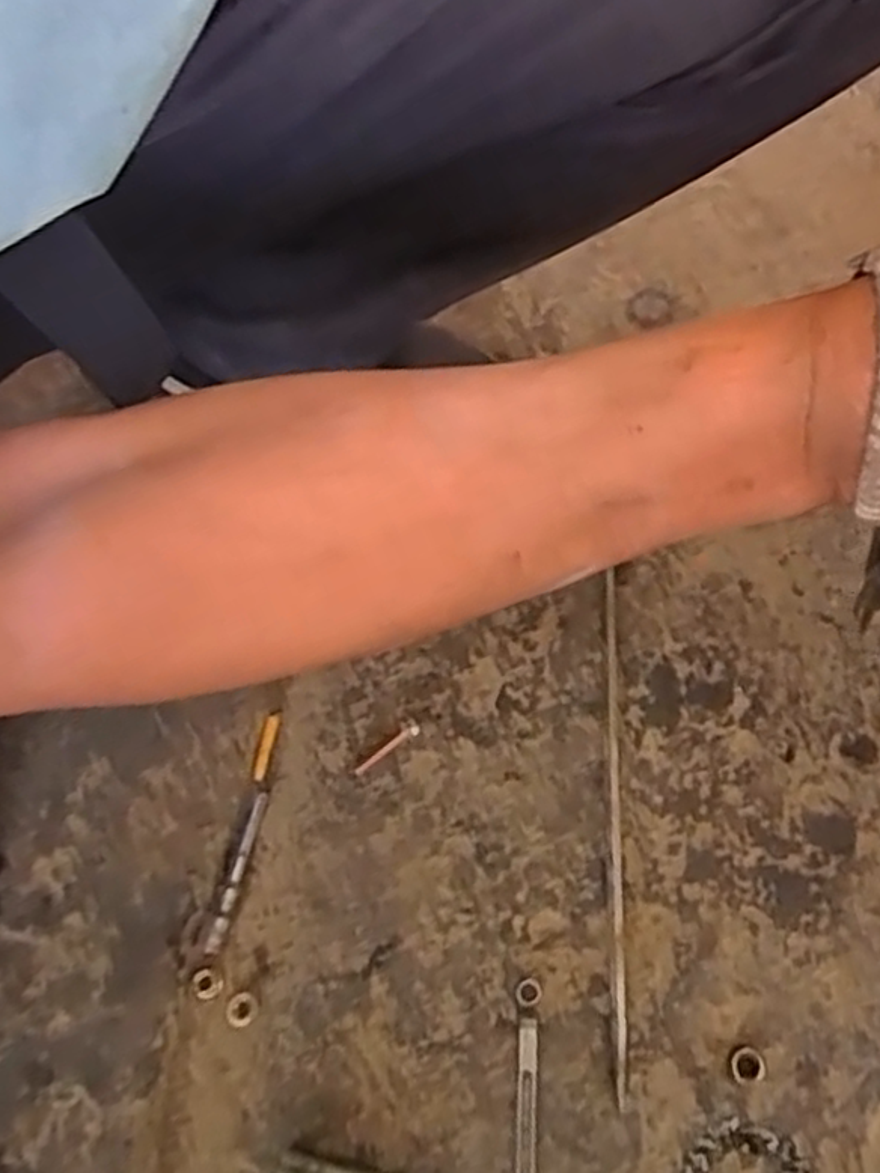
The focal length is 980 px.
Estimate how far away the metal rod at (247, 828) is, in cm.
51.9
